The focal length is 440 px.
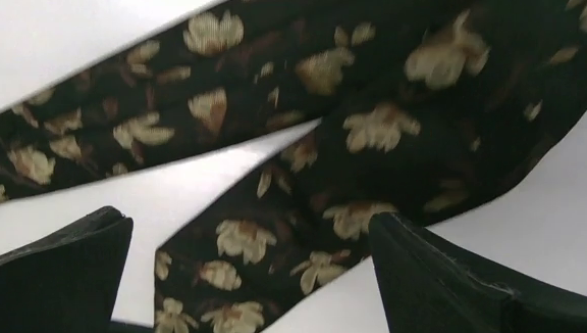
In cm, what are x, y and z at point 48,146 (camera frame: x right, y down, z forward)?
(-14.7, -1.2, 25.1)

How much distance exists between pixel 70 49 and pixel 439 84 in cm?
19.6

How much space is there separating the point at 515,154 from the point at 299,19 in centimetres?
12.0

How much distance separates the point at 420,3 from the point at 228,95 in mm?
103

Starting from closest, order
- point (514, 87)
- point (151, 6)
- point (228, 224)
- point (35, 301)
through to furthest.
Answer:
point (35, 301), point (514, 87), point (151, 6), point (228, 224)

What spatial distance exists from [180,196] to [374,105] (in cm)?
12.1

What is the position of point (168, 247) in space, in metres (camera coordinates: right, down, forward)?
(-0.076, 0.049, 0.262)

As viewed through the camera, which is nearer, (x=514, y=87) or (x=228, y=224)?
(x=514, y=87)

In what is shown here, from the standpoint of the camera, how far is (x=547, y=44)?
0.197 meters

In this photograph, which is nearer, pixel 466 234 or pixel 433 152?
pixel 433 152

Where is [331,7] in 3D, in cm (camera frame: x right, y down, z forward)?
(1.8, -7.6, 21.2)

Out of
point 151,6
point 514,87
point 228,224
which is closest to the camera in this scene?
point 514,87

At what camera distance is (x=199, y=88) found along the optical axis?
0.760ft

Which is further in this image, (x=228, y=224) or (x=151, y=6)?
(x=228, y=224)

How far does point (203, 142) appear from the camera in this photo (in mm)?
241

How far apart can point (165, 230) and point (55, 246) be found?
0.557 ft

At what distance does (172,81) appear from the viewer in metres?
0.233

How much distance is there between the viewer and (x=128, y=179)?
254 mm

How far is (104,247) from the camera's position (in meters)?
0.118

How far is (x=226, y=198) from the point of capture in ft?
0.814

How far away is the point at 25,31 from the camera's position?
0.774 ft

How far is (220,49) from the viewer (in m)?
0.225

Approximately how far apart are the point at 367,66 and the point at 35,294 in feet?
0.576
